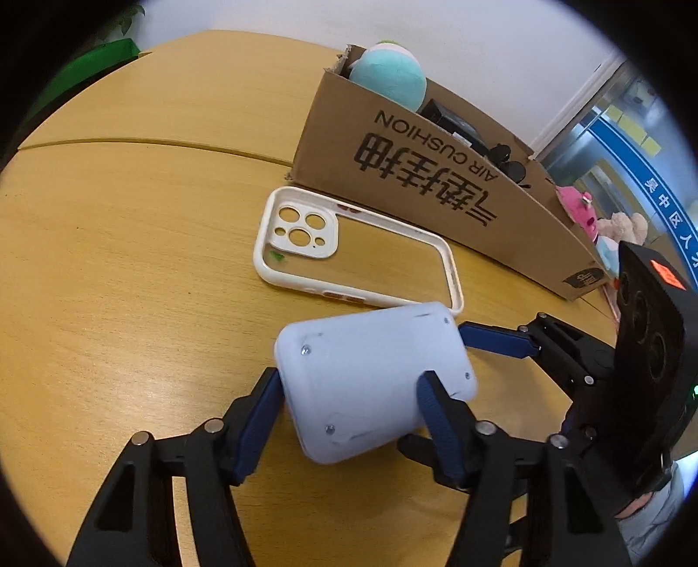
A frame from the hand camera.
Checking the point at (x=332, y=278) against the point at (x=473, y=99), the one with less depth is the point at (x=332, y=278).
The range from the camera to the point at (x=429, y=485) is 12 centimetres.
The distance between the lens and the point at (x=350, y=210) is 19 centimetres.
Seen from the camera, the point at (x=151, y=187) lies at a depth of 14 centimetres.
